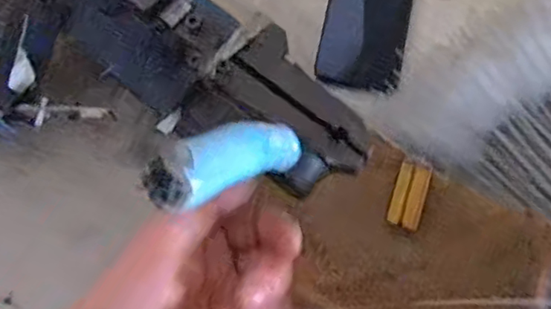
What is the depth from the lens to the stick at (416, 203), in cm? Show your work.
Edge pixels: (425, 167), (407, 232)
Physical span across the line of sight: about 5.0 cm
Span in the image = sqrt((425 - 407)^2 + (232 - 167)^2) = 67 px
Focal length: about 570 px
Distance = focal length * physical span / span in the image = 570 * 5.0 / 67 = 42.5 cm
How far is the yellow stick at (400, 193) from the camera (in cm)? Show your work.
Edge pixels: (408, 162), (391, 225)
Physical span across the line of sight: about 4.9 cm
Span in the image = sqrt((408 - 391)^2 + (225 - 162)^2) = 65 px
Distance = focal length * physical span / span in the image = 570 * 4.9 / 65 = 43.0 cm
